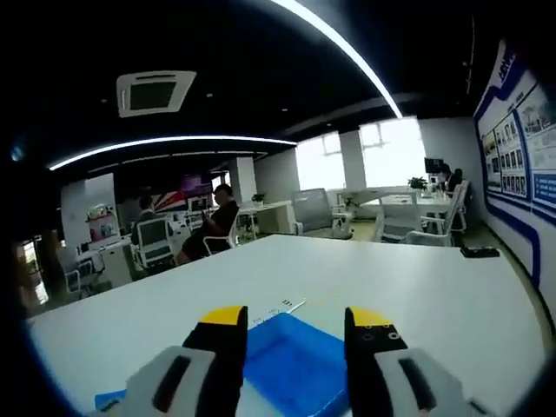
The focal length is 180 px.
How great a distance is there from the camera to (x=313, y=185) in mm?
5266

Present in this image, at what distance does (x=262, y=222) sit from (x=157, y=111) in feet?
12.463

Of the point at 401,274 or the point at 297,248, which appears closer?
the point at 401,274

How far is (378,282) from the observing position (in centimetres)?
41.3

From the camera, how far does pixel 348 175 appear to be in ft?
15.002

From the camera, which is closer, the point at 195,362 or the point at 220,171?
the point at 195,362

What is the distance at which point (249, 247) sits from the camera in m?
0.905

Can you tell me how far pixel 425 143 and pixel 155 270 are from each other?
5672mm

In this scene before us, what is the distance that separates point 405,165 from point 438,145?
105.4cm

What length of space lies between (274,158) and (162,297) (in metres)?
5.616

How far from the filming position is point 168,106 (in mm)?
1632

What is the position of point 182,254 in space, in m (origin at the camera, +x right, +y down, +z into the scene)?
(-1.449, 0.388, 2.100)

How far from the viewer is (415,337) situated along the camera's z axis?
0.208 meters

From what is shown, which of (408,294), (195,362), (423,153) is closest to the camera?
(195,362)

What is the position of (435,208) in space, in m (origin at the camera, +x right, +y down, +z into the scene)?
(1.535, -0.179, 1.488)

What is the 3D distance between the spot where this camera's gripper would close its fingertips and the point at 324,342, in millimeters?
155

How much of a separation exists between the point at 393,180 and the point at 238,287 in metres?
4.506

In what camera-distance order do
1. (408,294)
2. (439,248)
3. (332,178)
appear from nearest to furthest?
(408,294), (439,248), (332,178)

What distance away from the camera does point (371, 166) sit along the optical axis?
13.683ft

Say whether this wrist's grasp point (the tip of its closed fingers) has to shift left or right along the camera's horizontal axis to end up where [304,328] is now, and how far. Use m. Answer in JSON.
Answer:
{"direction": "right", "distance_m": 0.023}

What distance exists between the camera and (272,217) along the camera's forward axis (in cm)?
479.1

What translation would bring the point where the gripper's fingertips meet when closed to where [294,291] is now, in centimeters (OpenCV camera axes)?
(1.0, 11.7, 32.2)

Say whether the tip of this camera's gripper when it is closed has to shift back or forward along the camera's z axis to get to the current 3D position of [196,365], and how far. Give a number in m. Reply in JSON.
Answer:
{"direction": "back", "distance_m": 0.078}

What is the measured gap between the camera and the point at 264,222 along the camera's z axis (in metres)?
4.933

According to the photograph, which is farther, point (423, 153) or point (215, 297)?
point (423, 153)

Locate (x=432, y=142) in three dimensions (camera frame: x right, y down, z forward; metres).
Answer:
(3.288, -1.951, 2.969)

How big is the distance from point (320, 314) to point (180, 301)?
15.31 inches
